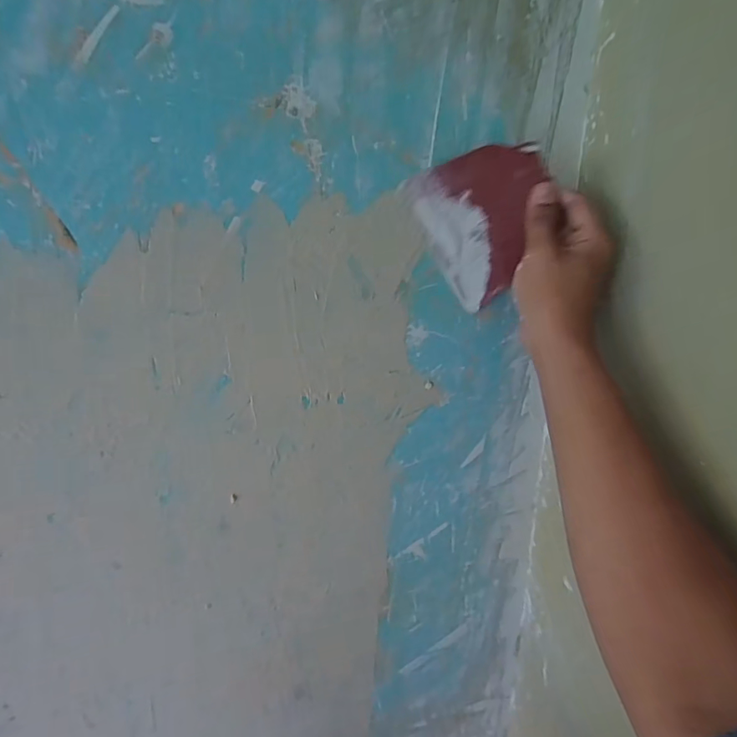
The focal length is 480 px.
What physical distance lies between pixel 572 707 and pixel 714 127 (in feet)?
1.755

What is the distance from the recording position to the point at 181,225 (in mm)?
319

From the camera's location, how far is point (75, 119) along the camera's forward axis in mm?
283

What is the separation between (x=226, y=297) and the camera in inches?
13.42

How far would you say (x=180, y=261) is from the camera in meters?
0.325

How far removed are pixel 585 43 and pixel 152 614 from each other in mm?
576

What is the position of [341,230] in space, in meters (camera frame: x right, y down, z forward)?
(-0.020, -0.103, 0.361)

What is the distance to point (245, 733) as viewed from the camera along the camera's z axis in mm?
440

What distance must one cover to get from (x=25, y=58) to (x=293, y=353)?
0.232 metres

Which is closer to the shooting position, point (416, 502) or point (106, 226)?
point (106, 226)

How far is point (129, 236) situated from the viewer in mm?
309

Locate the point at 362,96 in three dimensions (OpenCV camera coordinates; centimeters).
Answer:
(-0.4, -19.3, 34.3)

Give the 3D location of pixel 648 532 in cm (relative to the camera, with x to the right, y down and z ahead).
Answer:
(18.0, 10.6, 31.1)

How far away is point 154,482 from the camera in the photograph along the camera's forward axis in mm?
352

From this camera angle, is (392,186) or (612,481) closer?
(612,481)

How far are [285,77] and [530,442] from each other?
38.2 cm

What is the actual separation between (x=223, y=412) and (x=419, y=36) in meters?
0.309

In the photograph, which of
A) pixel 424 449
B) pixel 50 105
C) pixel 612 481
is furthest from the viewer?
pixel 424 449

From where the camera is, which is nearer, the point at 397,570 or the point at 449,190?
the point at 449,190

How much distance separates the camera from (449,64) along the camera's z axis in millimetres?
362

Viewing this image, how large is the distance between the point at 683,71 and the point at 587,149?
8.3cm

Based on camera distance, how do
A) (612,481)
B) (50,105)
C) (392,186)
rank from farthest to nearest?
1. (392,186)
2. (612,481)
3. (50,105)

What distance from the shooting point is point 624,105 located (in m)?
0.384
